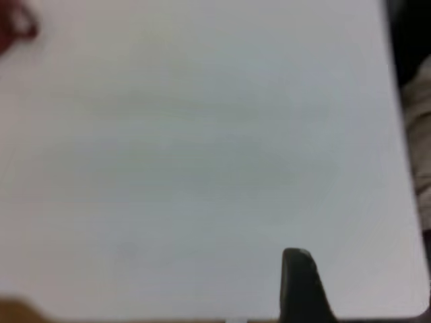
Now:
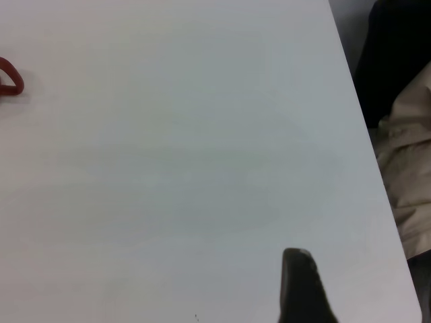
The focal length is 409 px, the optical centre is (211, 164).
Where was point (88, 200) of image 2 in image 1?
[101, 159]
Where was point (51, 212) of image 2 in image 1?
[64, 171]
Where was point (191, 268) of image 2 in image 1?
[204, 234]
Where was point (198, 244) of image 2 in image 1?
[212, 210]
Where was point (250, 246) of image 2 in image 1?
[265, 215]
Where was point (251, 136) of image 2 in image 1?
[272, 99]
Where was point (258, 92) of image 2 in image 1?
[283, 51]
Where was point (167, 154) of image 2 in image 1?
[183, 115]
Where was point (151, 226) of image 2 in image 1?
[164, 190]
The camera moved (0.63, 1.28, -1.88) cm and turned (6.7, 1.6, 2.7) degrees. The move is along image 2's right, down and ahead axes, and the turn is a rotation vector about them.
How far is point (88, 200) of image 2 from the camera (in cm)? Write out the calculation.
In image 1: (101, 159)
Lens distortion: small
Without the rotation = (101, 159) rotated by (-6.7, -1.6, -2.7) degrees = (89, 213)
Disparity in y = 213 - 200 = 13 px
Pixels from centre = 213 - 164 = 49 px
Depth = (focal length * move down - pixels from centre * move ahead) / disparity = (409 * 1.28 - 49 * (-1.88)) / 13 = (523.52 - (-92.12)) / 13 = 615.64 / 13 = 47.4 cm
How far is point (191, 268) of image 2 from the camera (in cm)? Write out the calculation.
In image 1: (204, 234)
Lens distortion: small
Without the rotation = (204, 234) rotated by (-6.7, -1.6, -2.7) degrees = (197, 285)
Disparity in y = 285 - 268 = 17 px
Pixels from centre = 285 - 164 = 121 px
Depth = (focal length * move down - pixels from centre * move ahead) / disparity = (409 * 1.28 - 121 * (-1.88)) / 17 = (523.52 - (-227.48)) / 17 = 751 / 17 = 44.2 cm
